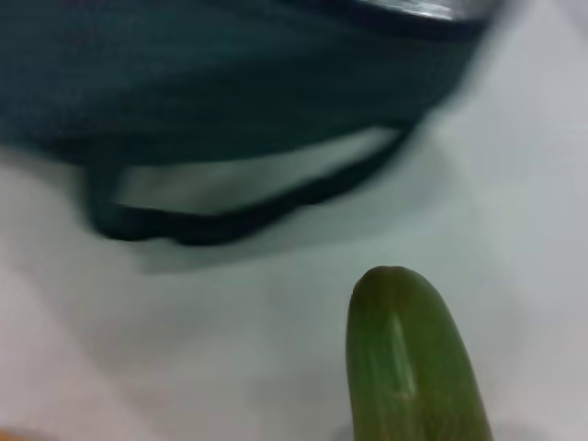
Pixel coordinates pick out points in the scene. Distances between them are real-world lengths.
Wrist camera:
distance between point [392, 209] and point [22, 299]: 7 in
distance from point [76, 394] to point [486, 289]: 8 in
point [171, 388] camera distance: 9 in
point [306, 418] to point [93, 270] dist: 5 in
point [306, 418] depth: 10 in
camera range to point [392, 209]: 12 in
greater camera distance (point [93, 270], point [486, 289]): point [486, 289]
